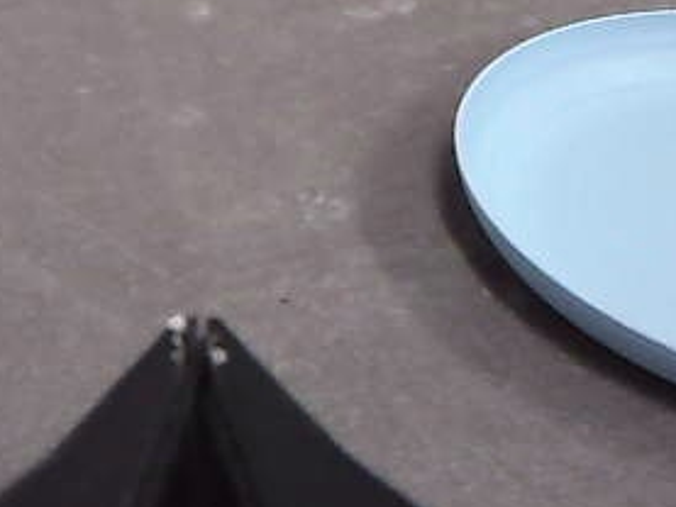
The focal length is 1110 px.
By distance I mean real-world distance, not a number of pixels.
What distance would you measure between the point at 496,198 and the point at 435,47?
0.124 meters

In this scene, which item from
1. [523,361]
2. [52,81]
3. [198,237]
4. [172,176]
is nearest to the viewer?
[523,361]

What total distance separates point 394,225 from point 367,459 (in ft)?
0.313

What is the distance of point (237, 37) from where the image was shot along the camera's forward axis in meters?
0.450

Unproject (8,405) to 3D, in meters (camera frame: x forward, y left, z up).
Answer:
(0.283, 0.085, -0.040)

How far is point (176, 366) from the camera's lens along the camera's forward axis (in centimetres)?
11.6

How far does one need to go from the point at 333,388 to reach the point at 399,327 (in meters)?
0.031

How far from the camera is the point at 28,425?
279mm

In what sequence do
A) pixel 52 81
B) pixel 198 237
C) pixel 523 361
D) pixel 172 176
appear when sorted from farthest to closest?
pixel 52 81, pixel 172 176, pixel 198 237, pixel 523 361

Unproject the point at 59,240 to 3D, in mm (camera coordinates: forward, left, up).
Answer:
(338, 86, 4)

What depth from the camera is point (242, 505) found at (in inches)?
3.66

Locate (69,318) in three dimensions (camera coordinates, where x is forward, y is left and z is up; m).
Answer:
(0.311, 0.076, -0.019)

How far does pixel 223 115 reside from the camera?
402 mm

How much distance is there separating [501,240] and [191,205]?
0.101 meters

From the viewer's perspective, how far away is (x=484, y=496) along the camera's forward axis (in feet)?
0.899

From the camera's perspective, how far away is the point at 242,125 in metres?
0.396

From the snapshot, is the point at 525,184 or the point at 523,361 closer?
the point at 523,361

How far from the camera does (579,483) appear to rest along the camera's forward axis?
0.279 metres

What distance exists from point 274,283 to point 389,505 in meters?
0.238

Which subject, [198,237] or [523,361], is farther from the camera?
[198,237]

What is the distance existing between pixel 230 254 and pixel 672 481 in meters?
0.134

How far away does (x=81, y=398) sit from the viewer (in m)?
0.288
